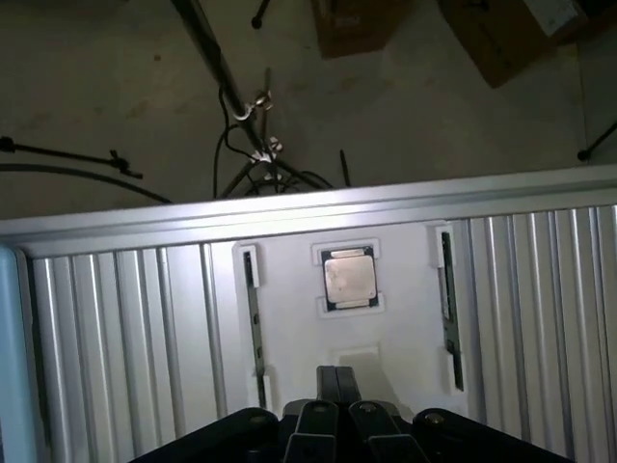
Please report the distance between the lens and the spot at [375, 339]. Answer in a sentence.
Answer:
The distance from the camera to the spot at [375, 339] is 12.9 inches.
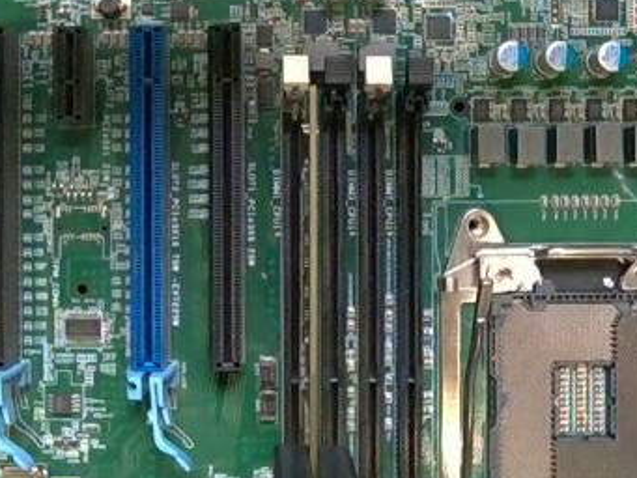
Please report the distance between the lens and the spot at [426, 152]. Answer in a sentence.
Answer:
The distance from the camera to the spot at [426, 152] is 8.0 inches.
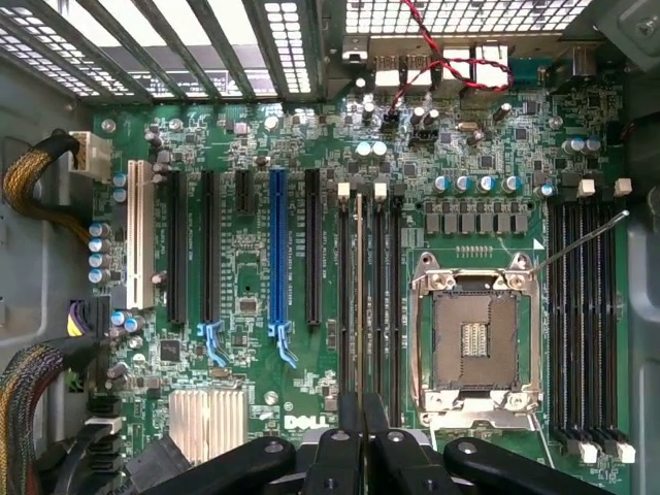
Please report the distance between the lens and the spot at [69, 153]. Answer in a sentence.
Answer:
The distance from the camera to the spot at [69, 153] is 8.8 inches.
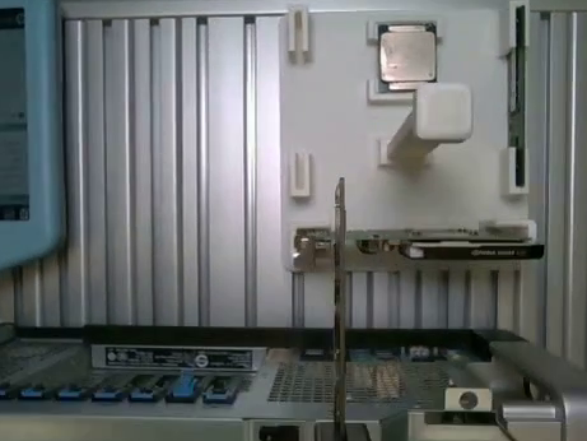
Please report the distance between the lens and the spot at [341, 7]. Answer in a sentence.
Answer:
The distance from the camera to the spot at [341, 7] is 15.9 inches.
